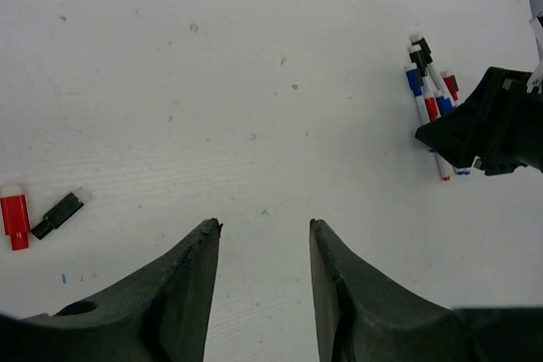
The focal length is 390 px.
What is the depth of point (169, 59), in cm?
31.6
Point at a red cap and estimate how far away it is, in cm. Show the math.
Pixel: (14, 204)
Opposite edges: (10, 185), (21, 249)
Size in pixels = √((21 - 10)² + (249 - 185)²) = 65 px
True size ≈ 4.1 cm
Distance from the camera = focal length · true size / size in pixels = 390 · 4.1 / 65 = 24.6 cm
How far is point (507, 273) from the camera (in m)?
0.546
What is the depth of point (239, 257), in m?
0.327
